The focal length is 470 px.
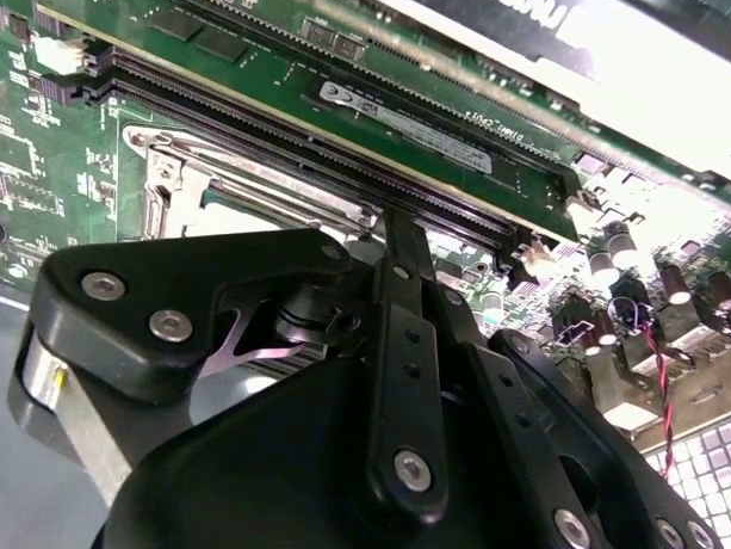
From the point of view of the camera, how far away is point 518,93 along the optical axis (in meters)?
0.058

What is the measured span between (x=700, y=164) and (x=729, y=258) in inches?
4.81

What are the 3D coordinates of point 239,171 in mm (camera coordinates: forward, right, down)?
(156, -42, -34)

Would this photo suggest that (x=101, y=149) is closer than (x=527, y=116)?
No

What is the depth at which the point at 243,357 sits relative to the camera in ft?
0.345

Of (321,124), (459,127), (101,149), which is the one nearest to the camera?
(321,124)

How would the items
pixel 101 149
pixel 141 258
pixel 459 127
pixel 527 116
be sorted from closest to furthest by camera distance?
pixel 527 116
pixel 141 258
pixel 459 127
pixel 101 149

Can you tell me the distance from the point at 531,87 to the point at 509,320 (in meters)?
0.145

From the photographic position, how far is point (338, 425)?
2.99 inches

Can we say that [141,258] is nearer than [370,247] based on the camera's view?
Yes

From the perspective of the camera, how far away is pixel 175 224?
17.3cm

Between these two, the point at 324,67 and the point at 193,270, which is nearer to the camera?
the point at 193,270

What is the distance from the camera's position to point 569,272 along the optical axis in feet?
0.558

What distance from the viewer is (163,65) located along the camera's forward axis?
101mm

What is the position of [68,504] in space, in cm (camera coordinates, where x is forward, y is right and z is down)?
(18.7, -11.9, 9.2)

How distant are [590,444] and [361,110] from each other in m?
0.092

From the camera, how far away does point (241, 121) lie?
0.146 metres

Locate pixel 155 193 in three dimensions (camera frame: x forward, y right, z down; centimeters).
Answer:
(16.5, -7.4, -2.8)

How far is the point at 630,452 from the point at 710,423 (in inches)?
3.48

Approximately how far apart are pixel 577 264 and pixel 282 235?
10.9 centimetres

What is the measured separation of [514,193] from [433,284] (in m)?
0.032

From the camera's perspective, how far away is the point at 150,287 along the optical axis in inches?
3.11

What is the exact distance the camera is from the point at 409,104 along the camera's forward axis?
0.128 m
